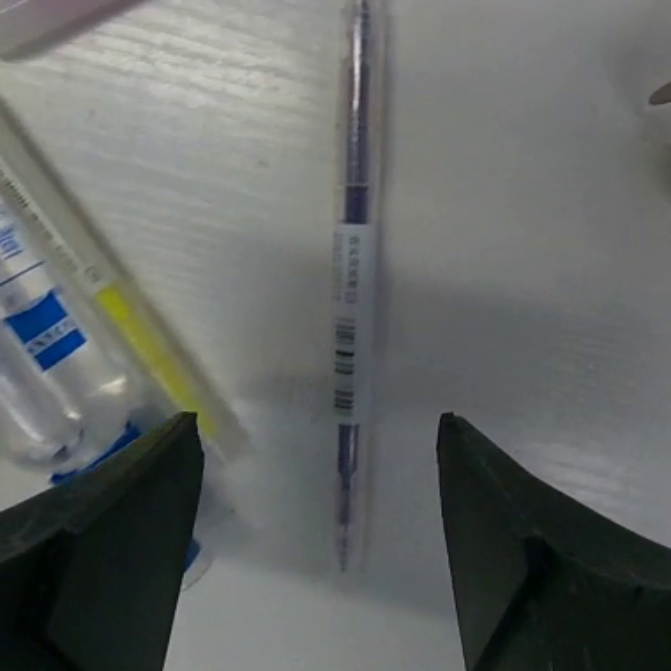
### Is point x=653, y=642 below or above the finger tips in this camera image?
below

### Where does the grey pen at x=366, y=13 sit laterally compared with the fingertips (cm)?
1.0 right

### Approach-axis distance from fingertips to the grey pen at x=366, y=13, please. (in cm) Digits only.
6.5

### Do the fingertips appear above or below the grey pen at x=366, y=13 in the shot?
below

